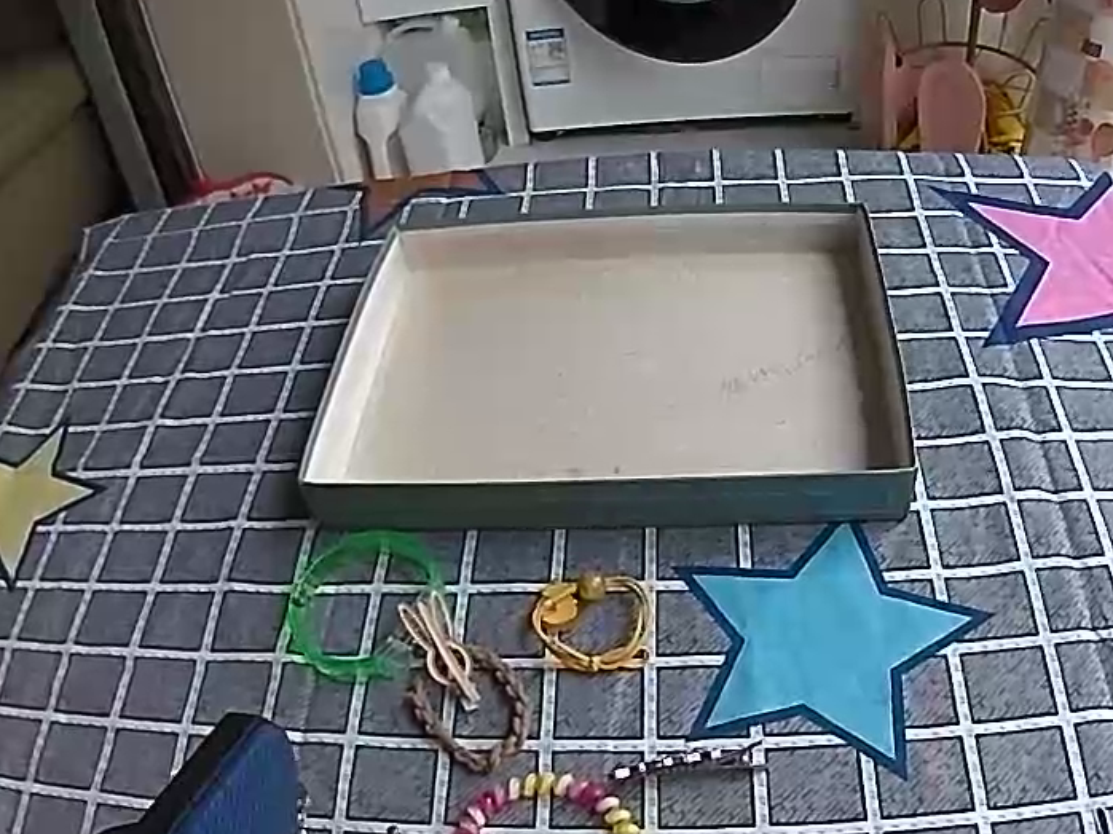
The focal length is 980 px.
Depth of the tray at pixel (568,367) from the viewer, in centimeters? 52.7 centimeters from the camera.
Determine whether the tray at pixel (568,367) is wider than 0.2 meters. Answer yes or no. Yes
